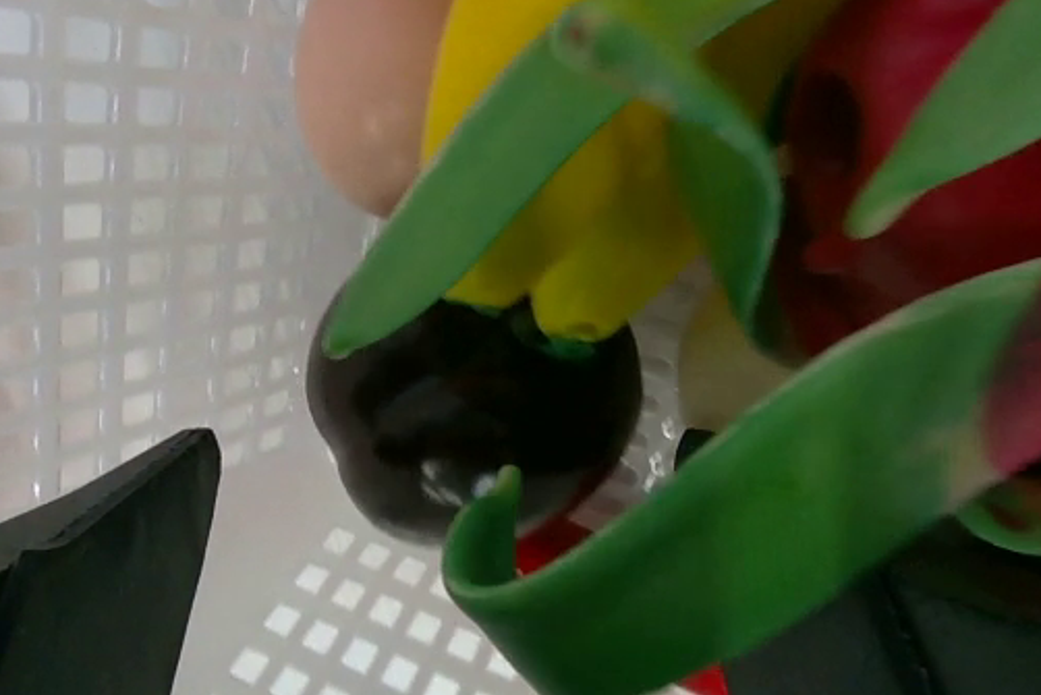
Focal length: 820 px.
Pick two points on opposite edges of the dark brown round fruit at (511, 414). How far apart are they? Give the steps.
Real size ≈ 6.2 cm
Endpoints: (322, 436), (641, 399)
Size in pixels = √((641 − 322)² + (436 − 399)²) = 321 px
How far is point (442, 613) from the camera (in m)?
0.199
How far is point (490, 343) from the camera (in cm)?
14.4
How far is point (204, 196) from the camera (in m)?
0.164
